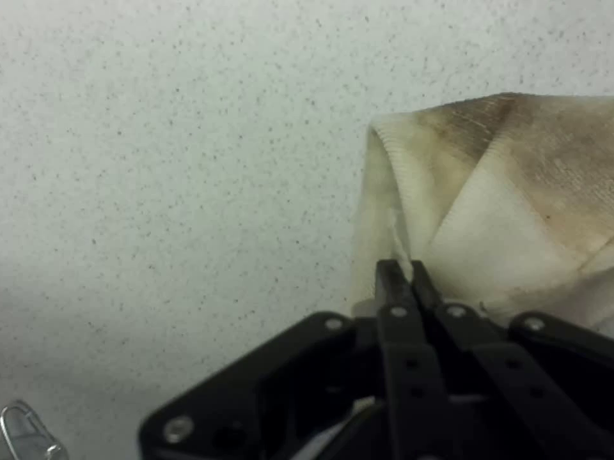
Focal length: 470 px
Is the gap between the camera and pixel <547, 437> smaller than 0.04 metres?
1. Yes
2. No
2
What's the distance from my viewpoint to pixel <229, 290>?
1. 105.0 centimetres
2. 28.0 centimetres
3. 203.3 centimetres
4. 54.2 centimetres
2
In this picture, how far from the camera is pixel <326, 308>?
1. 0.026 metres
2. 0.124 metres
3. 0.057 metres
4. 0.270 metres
4
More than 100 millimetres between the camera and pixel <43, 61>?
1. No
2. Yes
2
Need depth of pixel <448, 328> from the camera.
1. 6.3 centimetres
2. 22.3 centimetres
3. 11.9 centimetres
3
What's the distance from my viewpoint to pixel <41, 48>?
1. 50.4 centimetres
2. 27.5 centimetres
2
